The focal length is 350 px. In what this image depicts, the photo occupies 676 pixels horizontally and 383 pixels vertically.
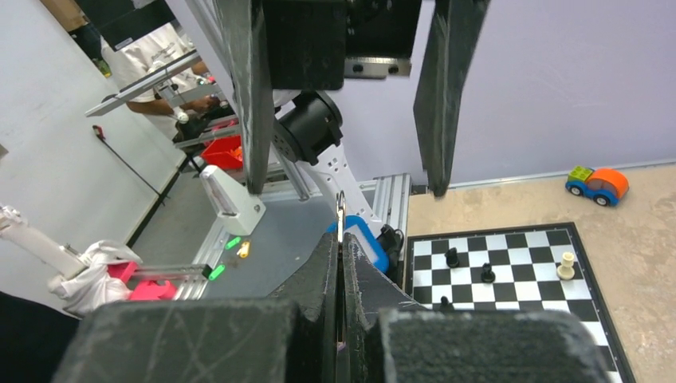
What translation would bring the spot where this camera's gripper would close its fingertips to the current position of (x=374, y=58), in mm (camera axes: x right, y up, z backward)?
(19, 102, -44)

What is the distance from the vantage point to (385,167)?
3.042ft

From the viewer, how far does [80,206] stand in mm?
2242

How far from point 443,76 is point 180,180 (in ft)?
10.46

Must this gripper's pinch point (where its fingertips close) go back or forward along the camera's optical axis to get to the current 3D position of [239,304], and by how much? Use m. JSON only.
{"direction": "back", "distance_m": 0.114}

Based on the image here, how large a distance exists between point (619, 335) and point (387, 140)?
58.0cm

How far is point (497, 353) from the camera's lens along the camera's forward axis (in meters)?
0.03

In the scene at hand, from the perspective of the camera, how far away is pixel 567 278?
57.5 centimetres

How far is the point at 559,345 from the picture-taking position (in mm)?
31

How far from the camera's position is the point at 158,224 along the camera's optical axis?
8.514 ft

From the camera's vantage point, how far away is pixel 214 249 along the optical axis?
0.96 m

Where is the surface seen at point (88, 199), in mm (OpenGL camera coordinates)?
(-1715, -24, -2299)

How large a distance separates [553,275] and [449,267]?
0.576ft

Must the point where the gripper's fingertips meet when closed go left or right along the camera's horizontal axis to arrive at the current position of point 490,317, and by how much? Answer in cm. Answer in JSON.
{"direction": "right", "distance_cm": 1.6}

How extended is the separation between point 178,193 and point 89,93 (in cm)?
91.9

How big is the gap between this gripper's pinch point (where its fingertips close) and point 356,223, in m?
0.41

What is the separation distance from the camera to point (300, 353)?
43 millimetres

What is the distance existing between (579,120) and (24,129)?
8.866ft

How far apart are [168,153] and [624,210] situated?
10.258 feet

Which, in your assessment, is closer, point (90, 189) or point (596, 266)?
point (596, 266)

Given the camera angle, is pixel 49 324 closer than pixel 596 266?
No

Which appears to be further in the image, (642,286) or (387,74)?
(642,286)

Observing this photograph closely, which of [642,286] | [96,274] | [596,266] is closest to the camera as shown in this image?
[642,286]

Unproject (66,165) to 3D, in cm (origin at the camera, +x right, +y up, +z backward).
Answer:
(-177.7, 19.6, -218.9)

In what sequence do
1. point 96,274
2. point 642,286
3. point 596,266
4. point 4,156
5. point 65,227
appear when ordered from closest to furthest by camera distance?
point 642,286 → point 596,266 → point 96,274 → point 4,156 → point 65,227

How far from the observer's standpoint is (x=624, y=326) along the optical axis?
20.45 inches

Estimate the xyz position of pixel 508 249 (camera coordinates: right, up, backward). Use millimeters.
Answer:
(311, -101, -653)
